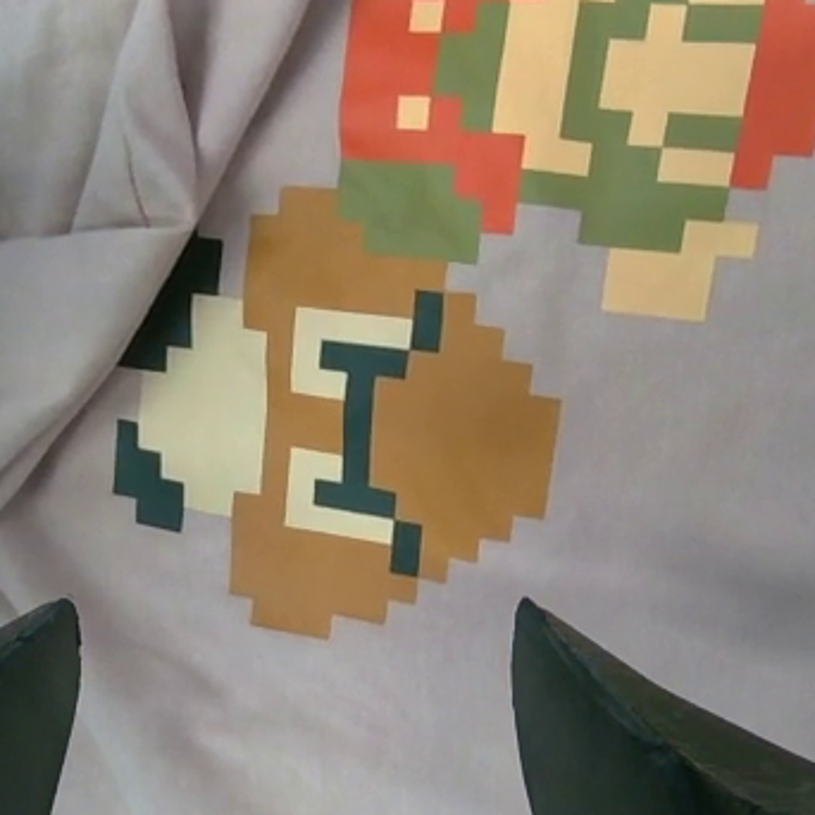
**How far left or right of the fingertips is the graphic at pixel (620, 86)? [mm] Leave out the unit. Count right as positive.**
65

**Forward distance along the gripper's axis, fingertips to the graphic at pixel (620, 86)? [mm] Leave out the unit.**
109

